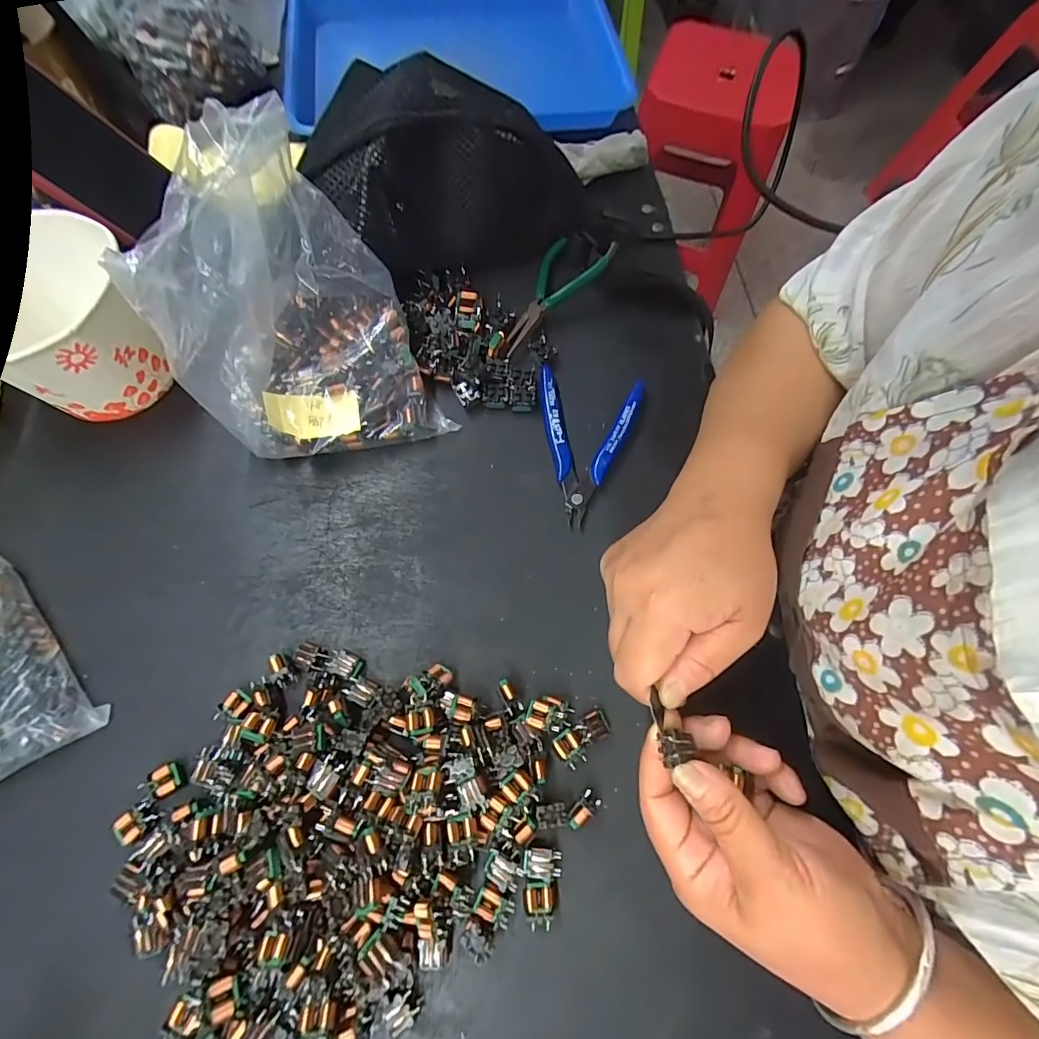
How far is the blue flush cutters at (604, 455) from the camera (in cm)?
33.9
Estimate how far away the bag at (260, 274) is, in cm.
30.9
